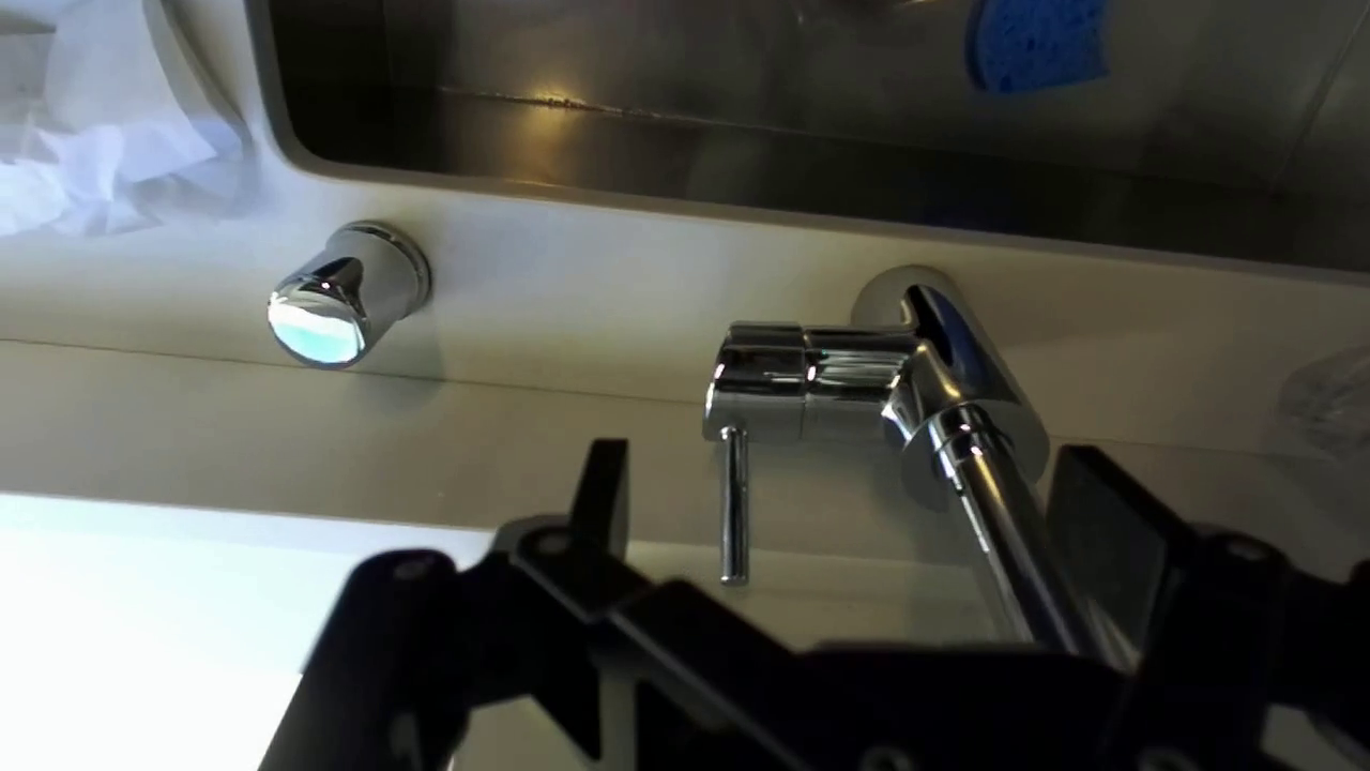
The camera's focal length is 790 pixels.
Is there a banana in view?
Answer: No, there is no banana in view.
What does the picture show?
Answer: A gripper is close to a chrome faucet beside a metal sink with a blue sponge in it, with a chrome knob and some crumpled white material to the left.
Let me know the depth of the thin chrome lever @ x=734, y=508. A rough figure will do.
Answer: 28 cm.
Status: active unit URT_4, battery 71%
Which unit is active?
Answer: URT_4
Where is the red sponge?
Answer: The sponge is blue; it's in the sink.
